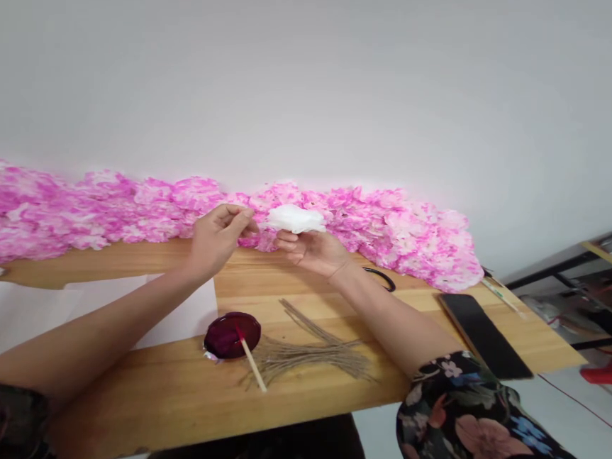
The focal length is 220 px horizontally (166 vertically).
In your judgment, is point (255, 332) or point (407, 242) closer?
point (255, 332)

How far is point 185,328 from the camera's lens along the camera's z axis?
28.9 centimetres

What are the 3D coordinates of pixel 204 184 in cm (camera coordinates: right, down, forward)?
(-16.7, -9.8, 35.7)

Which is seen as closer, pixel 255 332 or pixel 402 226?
pixel 255 332

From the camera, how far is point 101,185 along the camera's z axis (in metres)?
0.311

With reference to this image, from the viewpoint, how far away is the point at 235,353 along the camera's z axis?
10.59 inches

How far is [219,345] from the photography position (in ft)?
0.843

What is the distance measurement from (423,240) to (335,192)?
0.216m

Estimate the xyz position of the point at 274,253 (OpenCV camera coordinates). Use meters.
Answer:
(-0.062, 0.062, 0.428)

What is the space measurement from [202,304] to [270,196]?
0.825 feet

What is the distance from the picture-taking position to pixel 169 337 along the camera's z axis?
276mm

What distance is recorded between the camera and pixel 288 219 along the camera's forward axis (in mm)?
263

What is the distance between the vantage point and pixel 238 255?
1.342 feet

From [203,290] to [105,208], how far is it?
226 millimetres

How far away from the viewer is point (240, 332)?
27.6 cm

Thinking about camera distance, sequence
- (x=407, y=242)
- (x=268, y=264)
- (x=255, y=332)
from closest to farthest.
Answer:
(x=255, y=332) → (x=268, y=264) → (x=407, y=242)

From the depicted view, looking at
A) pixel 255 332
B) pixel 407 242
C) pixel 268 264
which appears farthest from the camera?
pixel 407 242

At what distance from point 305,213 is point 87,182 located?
31.9 cm

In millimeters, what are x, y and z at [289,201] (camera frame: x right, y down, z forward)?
(-30, -67, 397)

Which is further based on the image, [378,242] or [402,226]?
[378,242]

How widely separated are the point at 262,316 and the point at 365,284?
164 mm

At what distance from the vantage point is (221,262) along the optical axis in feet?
0.871

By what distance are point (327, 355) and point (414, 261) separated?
0.908 feet
